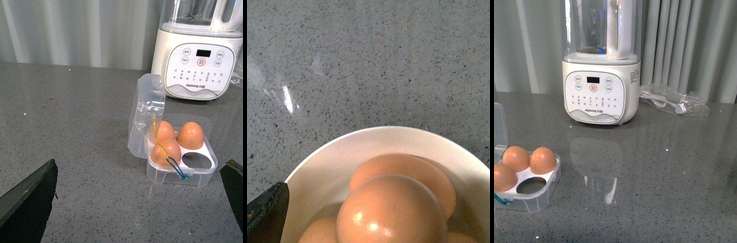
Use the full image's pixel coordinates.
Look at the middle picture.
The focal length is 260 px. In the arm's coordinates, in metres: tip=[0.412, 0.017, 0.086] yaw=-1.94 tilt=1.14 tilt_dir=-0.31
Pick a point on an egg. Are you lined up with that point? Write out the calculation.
Egg: pixel (392, 232)
Spot straight below the gripper: (389, 192)
Offset right in the image ~ 0.000 m
Offset up in the image ~ -0.017 m
Image right, in the arm's axes = (cos(yaw), sin(yaw)) = (cos(-1.94), sin(-1.94)) = (-0.361, -0.933)
Image up, in the arm's axes = (-sin(yaw), cos(yaw)) = (0.933, -0.361)
Move = offset right * image right + offset up * image up = 0.000 * (-0.361, -0.933) + (-0.017) * (0.933, -0.361) = (-0.016, 0.006) m
Goal = tip + move = (0.412, 0.017) + (-0.016, 0.006) = (0.396, 0.023) m
Distance to move = sqrt((-0.016)**2 + 0.006**2) = 0.017 m
Lined up (within 0.02 m)? 0.017 < 0.02, so yes
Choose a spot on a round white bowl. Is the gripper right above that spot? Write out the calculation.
Round white bowl: pixel (317, 170)
Spot straight below the gripper: (389, 192)
Offset right in the image ~ -0.039 m
Offset up in the image ~ 0.023 m
Image right, in the arm's axes = (cos(yaw), sin(yaw)) = (cos(-1.94), sin(-1.94)) = (-0.361, -0.933)
Image up, in the arm's axes = (-sin(yaw), cos(yaw)) = (0.933, -0.361)
Move = offset right * image right + offset up * image up = -0.039 * (-0.361, -0.933) + 0.023 * (0.933, -0.361) = (0.036, 0.028) m
Goal = tip + move = (0.412, 0.017) + (0.036, 0.028) = (0.448, 0.045) m
Distance to move = sqrt(0.036**2 + 0.028**2) = 0.046 m
Lined up (within 0.02 m)? 0.046 >= 0.02, so no
